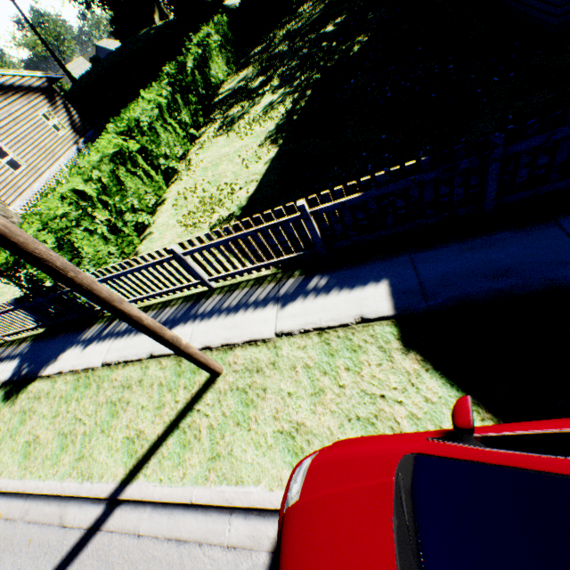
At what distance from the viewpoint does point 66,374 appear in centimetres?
622

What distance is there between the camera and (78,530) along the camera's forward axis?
405cm

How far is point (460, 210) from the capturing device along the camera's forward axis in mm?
4211

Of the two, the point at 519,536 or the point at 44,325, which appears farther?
the point at 44,325

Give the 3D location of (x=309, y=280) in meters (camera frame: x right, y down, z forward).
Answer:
(0.42, -0.07, 4.89)

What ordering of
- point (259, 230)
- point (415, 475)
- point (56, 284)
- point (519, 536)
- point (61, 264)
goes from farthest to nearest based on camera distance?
1. point (56, 284)
2. point (259, 230)
3. point (61, 264)
4. point (415, 475)
5. point (519, 536)

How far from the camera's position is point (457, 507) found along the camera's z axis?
1.69m

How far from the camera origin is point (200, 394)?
14.5 feet

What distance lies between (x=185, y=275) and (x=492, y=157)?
5.32m

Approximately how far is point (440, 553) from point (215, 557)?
2.70m

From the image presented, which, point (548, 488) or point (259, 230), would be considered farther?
point (259, 230)

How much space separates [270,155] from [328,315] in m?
6.39

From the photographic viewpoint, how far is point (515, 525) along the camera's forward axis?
4.86 feet

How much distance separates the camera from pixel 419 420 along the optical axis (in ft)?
9.99

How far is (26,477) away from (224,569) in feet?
13.9

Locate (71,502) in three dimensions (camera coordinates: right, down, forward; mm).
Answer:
(-3277, 3346, 4379)

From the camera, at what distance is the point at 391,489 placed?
198 centimetres

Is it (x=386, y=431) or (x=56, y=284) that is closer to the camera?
(x=386, y=431)

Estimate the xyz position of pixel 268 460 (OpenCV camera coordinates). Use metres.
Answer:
(-0.20, 2.12, 3.44)

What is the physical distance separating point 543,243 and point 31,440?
9000 millimetres

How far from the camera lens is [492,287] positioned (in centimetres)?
356

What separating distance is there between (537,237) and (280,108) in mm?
9919

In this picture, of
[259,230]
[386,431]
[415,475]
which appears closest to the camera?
[415,475]
